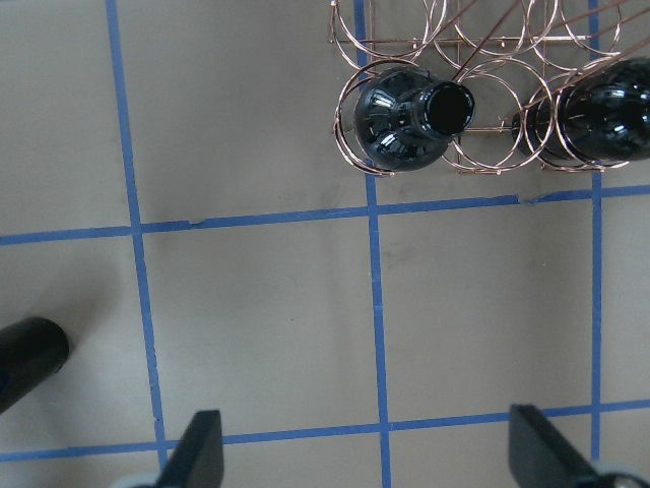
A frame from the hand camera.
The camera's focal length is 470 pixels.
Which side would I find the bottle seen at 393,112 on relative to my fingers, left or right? right
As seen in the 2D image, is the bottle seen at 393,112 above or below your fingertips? above
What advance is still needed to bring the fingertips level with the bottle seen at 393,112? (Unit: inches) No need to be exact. 6
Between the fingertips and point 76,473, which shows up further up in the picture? the fingertips
